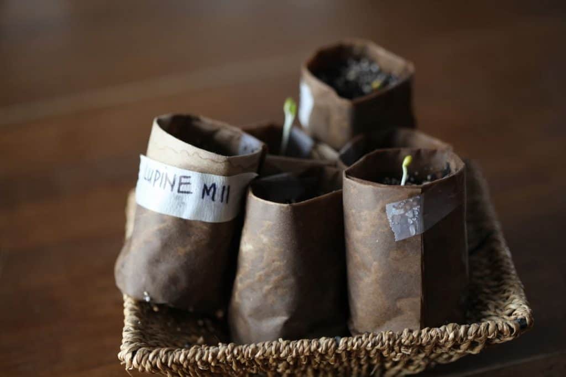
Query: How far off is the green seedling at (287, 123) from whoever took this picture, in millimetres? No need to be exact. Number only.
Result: 548
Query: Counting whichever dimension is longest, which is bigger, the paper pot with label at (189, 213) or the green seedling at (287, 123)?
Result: paper pot with label
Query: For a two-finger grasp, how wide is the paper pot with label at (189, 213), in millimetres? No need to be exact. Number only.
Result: 51
